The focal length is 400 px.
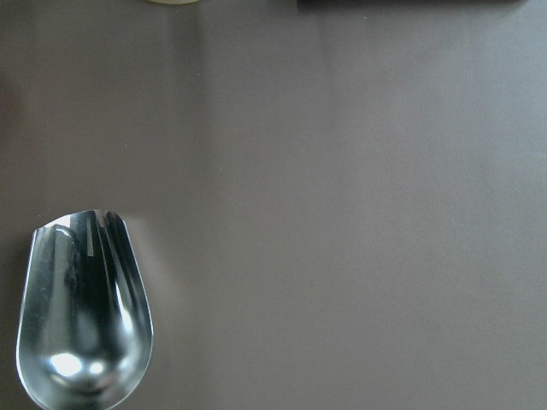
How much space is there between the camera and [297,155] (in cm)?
32.6

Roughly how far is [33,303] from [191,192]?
140 mm

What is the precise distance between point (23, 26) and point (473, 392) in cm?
47.8

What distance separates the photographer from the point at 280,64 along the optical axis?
1.070 ft

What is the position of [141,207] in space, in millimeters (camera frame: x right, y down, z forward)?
(-108, 3, 321)

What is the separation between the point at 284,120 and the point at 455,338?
23.0 centimetres

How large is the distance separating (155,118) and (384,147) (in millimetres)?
189

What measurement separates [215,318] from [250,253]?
6.0 cm

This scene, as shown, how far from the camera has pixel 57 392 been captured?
27.8 cm

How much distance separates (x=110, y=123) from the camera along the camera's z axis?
32.1 centimetres

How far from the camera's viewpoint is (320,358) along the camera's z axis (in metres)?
0.323

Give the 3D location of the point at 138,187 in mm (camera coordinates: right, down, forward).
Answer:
(-110, -13, 321)

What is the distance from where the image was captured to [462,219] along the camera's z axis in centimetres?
32.9

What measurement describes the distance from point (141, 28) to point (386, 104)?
21.1 centimetres

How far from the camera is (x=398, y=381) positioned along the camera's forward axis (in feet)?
1.063

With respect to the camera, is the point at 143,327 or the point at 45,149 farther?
the point at 45,149

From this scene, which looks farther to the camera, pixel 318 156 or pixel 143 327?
pixel 318 156

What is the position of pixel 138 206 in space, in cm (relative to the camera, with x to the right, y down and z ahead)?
(-11.1, 0.2, 32.1)

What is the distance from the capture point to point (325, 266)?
1.065ft

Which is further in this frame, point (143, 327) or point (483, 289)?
point (483, 289)

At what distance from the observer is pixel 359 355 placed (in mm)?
324
